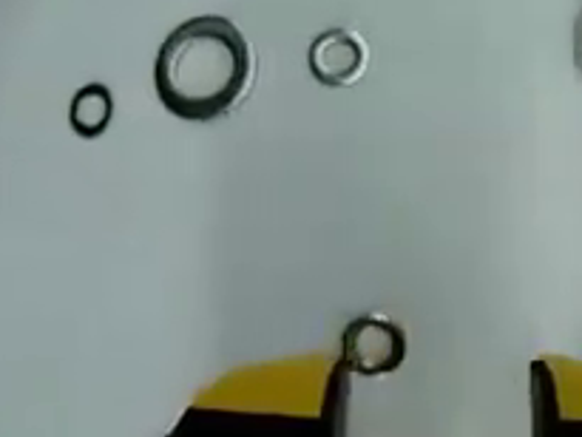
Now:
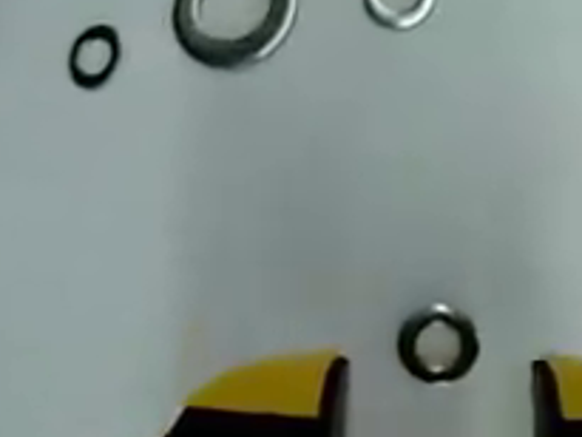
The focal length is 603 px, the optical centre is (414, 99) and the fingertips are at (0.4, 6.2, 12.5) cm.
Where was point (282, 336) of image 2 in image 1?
[261, 344]
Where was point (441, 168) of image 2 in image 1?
[378, 204]
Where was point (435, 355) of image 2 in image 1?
[369, 353]
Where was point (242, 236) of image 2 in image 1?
[220, 261]
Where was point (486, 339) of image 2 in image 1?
[412, 340]
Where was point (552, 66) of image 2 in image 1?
[470, 115]
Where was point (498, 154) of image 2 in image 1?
[425, 191]
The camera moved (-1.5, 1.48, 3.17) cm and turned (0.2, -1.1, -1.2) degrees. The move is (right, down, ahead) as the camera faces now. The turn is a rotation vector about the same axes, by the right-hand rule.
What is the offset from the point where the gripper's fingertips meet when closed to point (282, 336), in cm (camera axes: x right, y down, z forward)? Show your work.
Same point in image 1: (261, 344)
Lens distortion: too large to triangulate
Depth by eye: about 13.6 cm
Right of the camera: about -3.2 cm
Down from the camera: about 5.7 cm
From the fingertips = (right, down, depth) - fingertips = (-3.2, 5.7, 13.6) - (0.4, 6.2, 12.5) = (-3.6, -0.5, 1.1) cm
Between the fingers? maybe
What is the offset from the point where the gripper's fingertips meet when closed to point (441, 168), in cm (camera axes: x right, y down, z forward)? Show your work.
Same point in image 1: (378, 204)
Lens distortion: small
Without the rotation = (378, 204) rotated by (-0.2, 1.1, 1.2) degrees = (387, 205)
Parallax in x = 387 - 441 = -54 px
Pixels from centre = 387 - 414 = -27 px
Depth = (focal length * move right - pixels from centre * move ahead) / parallax = (603 * (-1.5) - (-27) * 3.17) / (-54) = (-904.5 - (-85.59)) / (-54) = -818.91 / (-54) = 15.2 cm
Right of the camera = (x - centre x) * depth / focal length = (441 - 414) * 15.2 / 603 = 0.7 cm
Down from the camera = (y - centre y) * depth / focal length = (168 - 99) * 15.2 / 603 = 1.7 cm
From the fingertips = (right, down, depth) - fingertips = (0.7, 1.7, 15.2) - (0.4, 6.2, 12.5) = (0.3, -4.5, 2.7) cm
Between the fingers? no
